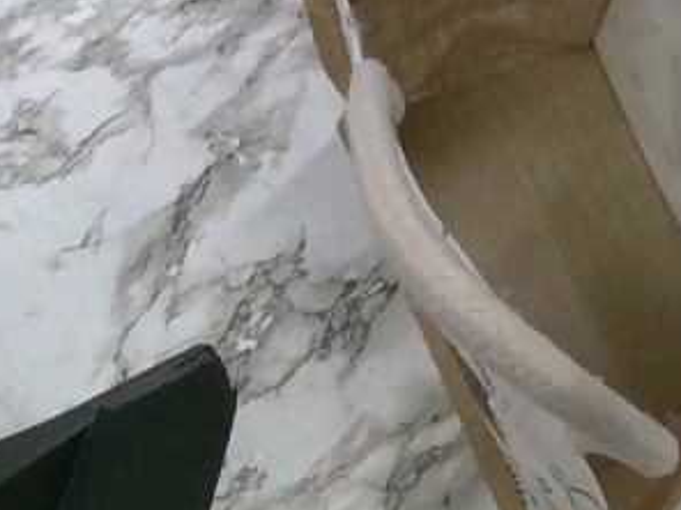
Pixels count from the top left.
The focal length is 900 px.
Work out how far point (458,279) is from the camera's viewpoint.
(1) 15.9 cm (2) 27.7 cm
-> 1
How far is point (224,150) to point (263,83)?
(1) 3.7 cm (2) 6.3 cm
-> 1
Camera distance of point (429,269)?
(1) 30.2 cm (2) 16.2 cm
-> 2
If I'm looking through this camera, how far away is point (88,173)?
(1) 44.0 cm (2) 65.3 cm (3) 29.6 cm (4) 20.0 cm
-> 1
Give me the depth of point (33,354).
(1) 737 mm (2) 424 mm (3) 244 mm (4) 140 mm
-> 2
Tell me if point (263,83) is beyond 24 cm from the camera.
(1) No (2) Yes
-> 2
